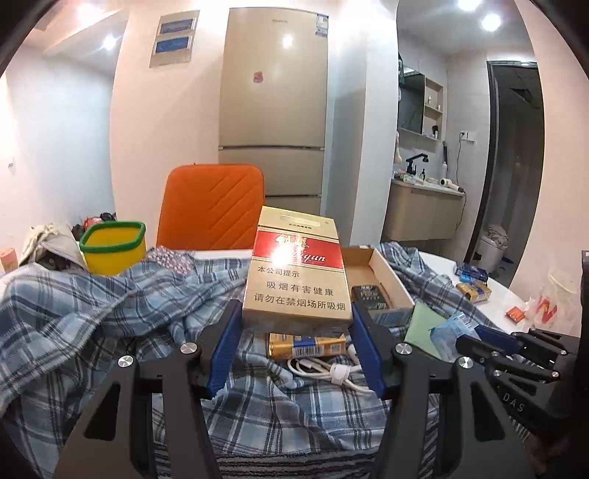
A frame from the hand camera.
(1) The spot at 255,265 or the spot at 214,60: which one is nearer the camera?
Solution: The spot at 255,265 and the spot at 214,60 differ in depth, and the closer of them is the spot at 255,265.
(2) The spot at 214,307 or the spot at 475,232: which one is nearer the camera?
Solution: The spot at 214,307 and the spot at 475,232 differ in depth, and the closer of them is the spot at 214,307.
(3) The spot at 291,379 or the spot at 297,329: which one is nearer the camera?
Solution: The spot at 291,379 and the spot at 297,329 differ in depth, and the closer of them is the spot at 297,329.
